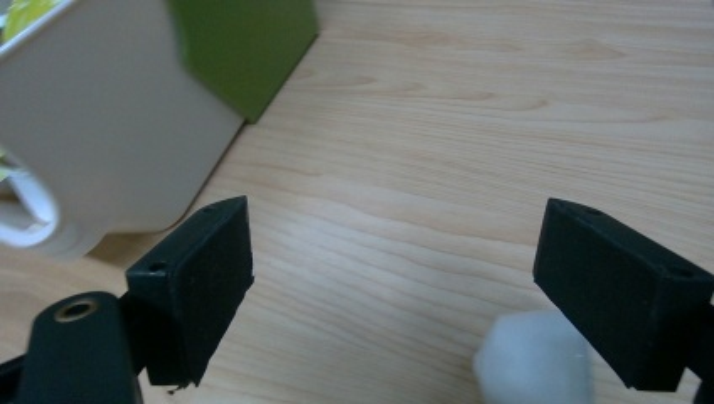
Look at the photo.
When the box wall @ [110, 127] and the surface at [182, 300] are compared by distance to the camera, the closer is the surface at [182, 300].
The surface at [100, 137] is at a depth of 15 centimeters.
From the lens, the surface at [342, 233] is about 19 centimeters away.
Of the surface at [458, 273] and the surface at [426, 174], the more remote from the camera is the surface at [426, 174].
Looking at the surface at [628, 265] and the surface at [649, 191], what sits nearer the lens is the surface at [628, 265].
